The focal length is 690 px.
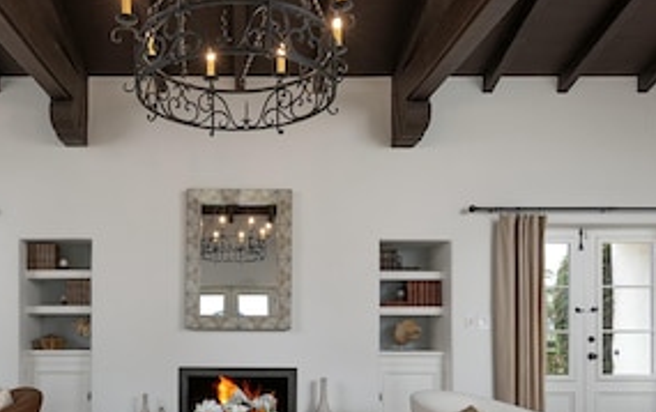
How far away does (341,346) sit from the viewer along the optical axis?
6.35 m

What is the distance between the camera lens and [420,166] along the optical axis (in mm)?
6714

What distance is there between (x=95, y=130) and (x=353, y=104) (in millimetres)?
2410

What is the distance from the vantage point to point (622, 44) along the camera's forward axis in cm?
664

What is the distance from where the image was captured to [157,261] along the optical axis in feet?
20.4

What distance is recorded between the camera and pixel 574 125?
274 inches

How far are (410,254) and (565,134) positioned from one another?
1778mm

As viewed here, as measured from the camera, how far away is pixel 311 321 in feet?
20.8

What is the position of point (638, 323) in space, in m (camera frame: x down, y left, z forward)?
(1.18, -2.96, 7.03)

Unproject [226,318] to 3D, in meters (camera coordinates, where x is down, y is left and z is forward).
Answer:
(1.04, 0.94, 6.21)

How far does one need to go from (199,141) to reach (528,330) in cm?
347

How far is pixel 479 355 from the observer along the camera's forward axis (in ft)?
21.4

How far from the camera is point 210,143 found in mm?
6452

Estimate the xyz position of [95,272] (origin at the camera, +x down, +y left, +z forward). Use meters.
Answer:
(0.62, 2.16, 6.15)

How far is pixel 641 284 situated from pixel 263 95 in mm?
4071

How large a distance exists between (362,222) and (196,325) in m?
1.81

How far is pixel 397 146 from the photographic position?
21.8 feet

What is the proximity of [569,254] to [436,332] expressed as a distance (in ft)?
4.83
